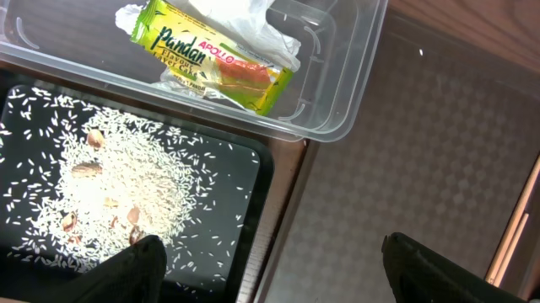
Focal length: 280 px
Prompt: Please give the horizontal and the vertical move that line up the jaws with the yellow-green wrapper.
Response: 5.7 cm left, 3.7 cm up

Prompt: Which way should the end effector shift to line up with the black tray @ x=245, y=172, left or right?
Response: Left

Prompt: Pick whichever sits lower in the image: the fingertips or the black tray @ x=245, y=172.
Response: The fingertips

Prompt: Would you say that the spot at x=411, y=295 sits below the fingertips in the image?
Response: Yes

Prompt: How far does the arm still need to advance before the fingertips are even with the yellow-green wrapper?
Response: 18.6 cm

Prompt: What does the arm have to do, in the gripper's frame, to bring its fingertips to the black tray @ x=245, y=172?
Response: 2.8 cm left, 7.5 cm down, 17.9 cm forward

